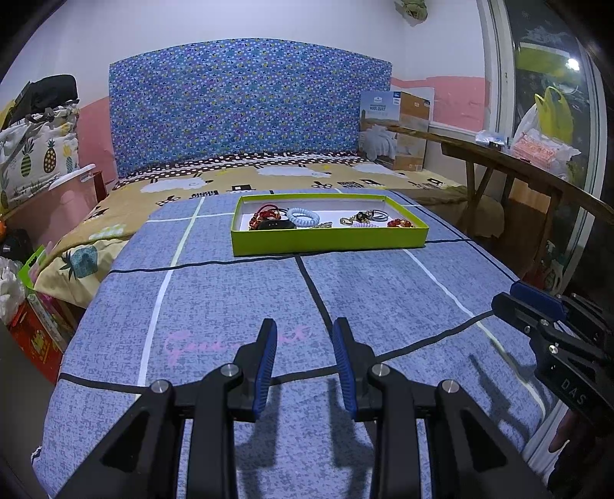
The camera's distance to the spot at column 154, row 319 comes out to 7.3 inches.
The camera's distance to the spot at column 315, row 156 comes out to 54.1 inches.
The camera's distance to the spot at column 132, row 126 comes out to 38.2 inches.
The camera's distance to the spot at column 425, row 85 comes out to 45.9 inches.
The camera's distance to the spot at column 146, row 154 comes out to 43.7 inches.
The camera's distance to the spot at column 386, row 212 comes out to 17.1 inches.
